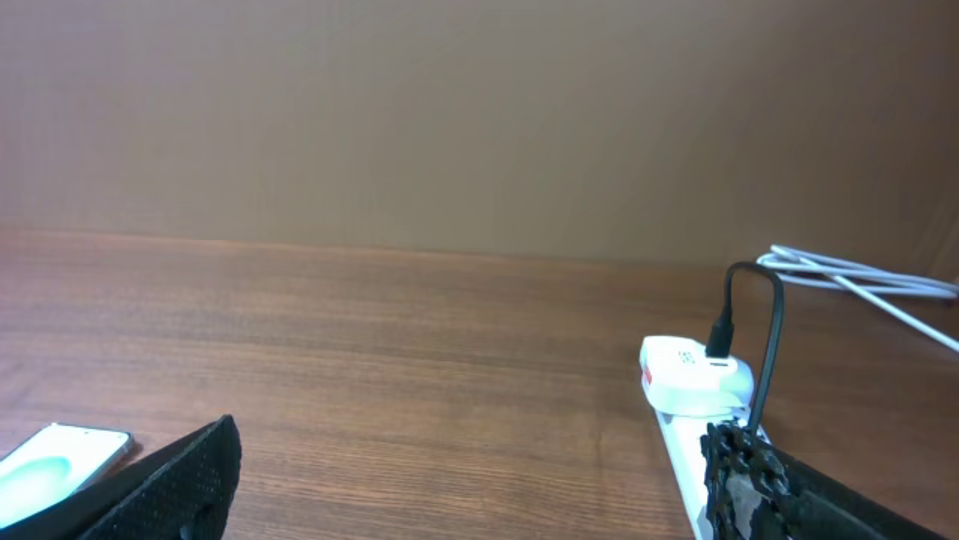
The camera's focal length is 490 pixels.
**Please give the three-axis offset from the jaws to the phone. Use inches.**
10.5 in left, 6.7 in down, 6.4 in forward

